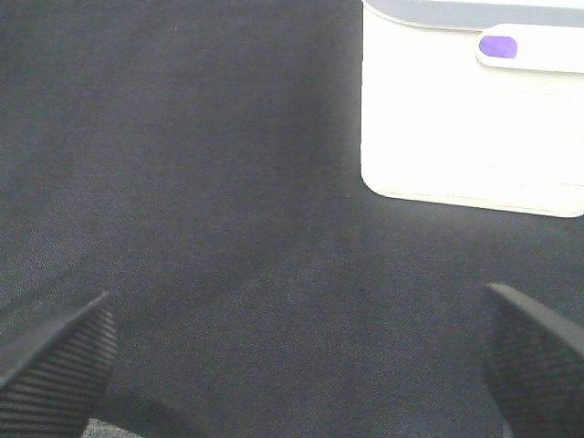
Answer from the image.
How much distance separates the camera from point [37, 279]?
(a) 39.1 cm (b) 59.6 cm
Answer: (a) 39.1 cm
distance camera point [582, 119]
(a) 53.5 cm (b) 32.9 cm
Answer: (b) 32.9 cm
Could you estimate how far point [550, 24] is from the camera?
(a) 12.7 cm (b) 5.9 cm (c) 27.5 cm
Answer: (c) 27.5 cm
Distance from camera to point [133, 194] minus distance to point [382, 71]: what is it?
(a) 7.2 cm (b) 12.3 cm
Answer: (b) 12.3 cm
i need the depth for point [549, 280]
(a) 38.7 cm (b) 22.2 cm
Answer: (a) 38.7 cm
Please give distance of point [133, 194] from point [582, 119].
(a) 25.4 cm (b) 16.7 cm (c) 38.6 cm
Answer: (c) 38.6 cm
